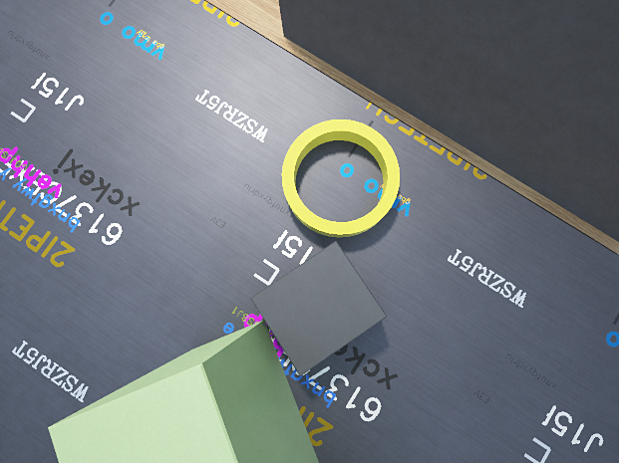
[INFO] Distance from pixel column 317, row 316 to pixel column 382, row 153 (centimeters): 14.0 cm
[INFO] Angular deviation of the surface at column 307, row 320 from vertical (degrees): 90 degrees
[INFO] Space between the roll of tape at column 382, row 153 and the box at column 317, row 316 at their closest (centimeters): 0.7 cm
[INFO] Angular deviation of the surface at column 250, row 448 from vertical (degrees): 0 degrees
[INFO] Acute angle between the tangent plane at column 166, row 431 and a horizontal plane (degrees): 0 degrees
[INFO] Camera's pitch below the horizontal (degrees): 83 degrees
